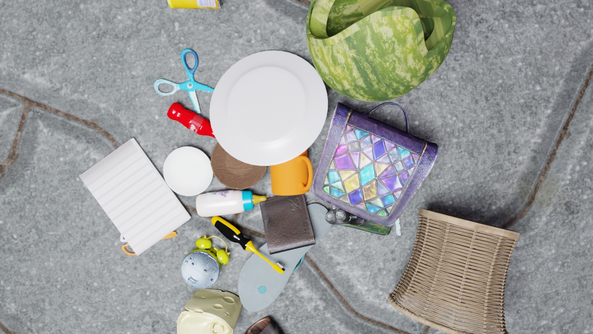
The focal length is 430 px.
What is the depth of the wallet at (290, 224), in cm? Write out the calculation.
Edge pixels: (280, 196), (292, 249)
Actual span parallel to the image plane ≈ 11.5 cm
Span in pixels = √((292 − 280)² + (249 − 196)²) = 54 px
Distance = focal length × actual span / span in pixels = 430 × 11.5 / 54 = 91.6 cm
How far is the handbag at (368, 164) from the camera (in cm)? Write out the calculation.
Edge pixels: (399, 105), (357, 216)
Actual span parallel to the image plane ≈ 23.3 cm
Span in pixels = √((399 − 357)² + (216 − 105)²) = 119 px
Distance = focal length × actual span / span in pixels = 430 × 23.3 / 119 = 84.2 cm
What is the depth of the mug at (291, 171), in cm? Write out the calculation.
Edge pixels: (304, 152), (304, 194)
Actual span parallel to the image plane ≈ 8.5 cm
Span in pixels = 194 − 152 = 42 px
Distance = focal length × actual span / span in pixels = 430 × 8.5 / 42 = 87.0 cm
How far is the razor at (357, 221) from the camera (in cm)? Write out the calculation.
Edge pixels: (326, 213), (388, 234)
Actual span parallel to the image plane ≈ 13.7 cm
Span in pixels = √((388 − 326)² + (234 − 213)²) = 65 px
Distance = focal length × actual span / span in pixels = 430 × 13.7 / 65 = 90.6 cm
